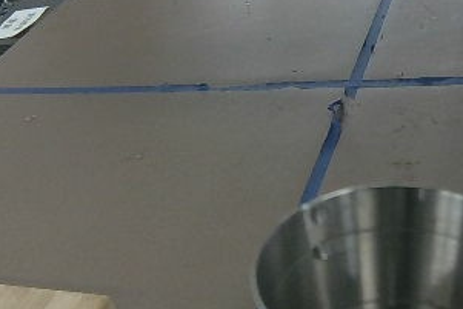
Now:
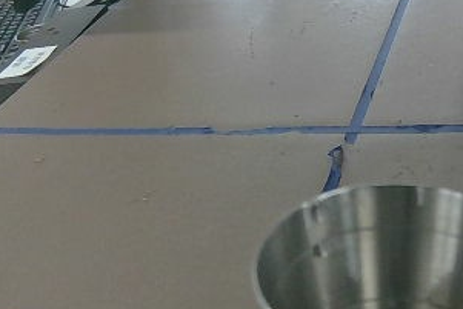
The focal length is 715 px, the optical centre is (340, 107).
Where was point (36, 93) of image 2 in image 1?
[25, 54]
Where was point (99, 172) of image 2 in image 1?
[91, 131]
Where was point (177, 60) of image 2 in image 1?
[171, 18]
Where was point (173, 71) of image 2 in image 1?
[166, 28]
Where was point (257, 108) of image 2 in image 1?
[254, 63]
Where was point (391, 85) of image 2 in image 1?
[392, 38]
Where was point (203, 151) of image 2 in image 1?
[199, 107]
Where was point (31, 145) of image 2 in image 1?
[21, 104]
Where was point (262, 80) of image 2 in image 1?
[258, 36]
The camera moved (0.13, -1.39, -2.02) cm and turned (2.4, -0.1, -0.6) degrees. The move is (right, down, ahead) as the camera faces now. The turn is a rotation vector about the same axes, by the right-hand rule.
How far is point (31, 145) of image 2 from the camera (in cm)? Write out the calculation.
Same point in image 1: (21, 104)
Lens distortion: small
With the camera's turn undone = (21, 104) rotated by (-2.4, 0.1, 0.6) degrees = (22, 131)
Parallax in y = 131 - 145 = -14 px
Pixels from centre = 131 - 107 = 24 px
Depth = (focal length * move down - pixels from centre * move ahead) / parallax = (715 * (-1.39) - 24 * (-2.02)) / (-14) = (-993.85 - (-48.48)) / (-14) = -945.37 / (-14) = 67.5 cm
